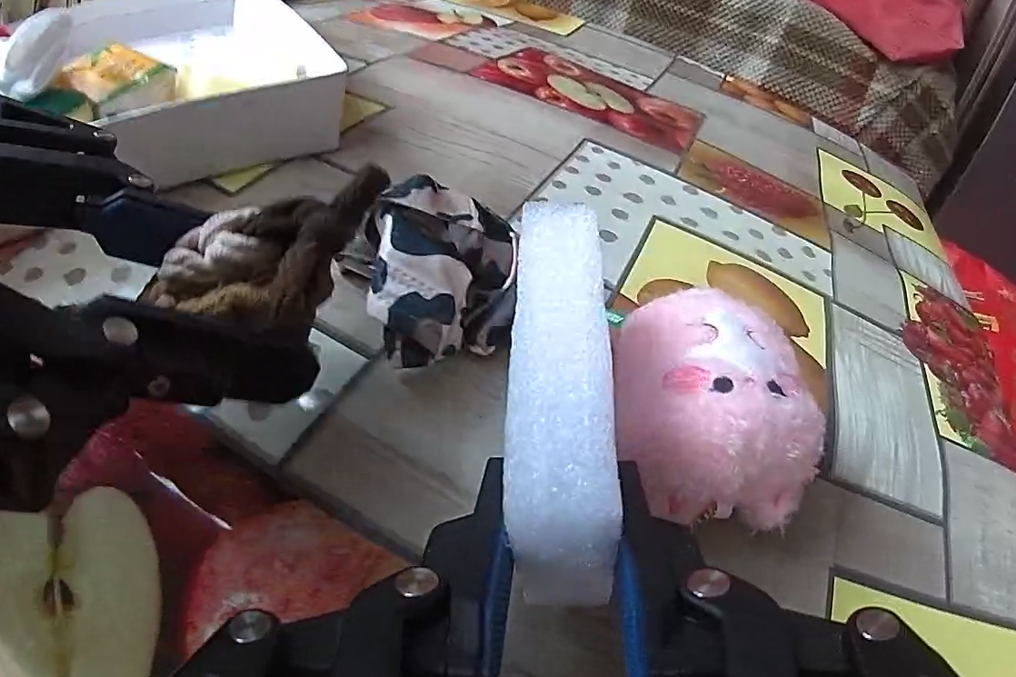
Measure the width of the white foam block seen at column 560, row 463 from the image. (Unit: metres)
Close to 0.019 m.
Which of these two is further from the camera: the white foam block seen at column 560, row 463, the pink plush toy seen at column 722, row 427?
The pink plush toy is deeper.
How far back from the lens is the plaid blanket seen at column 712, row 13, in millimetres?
594 mm or so.
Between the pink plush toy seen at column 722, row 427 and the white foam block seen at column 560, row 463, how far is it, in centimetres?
5.5 cm
